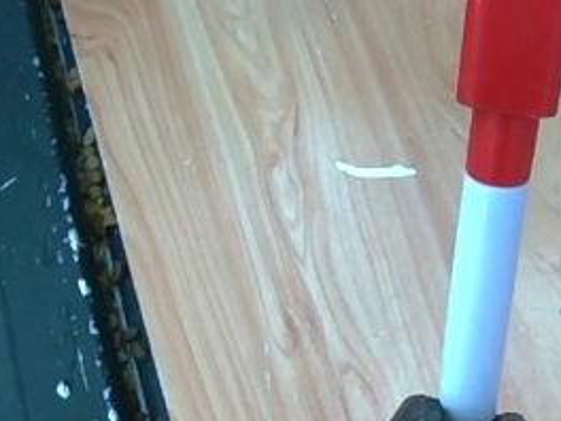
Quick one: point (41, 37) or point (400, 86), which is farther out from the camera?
point (41, 37)
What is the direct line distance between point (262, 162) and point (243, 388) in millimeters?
90
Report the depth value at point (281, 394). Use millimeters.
334
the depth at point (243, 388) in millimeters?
344
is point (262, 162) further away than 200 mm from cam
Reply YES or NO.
YES
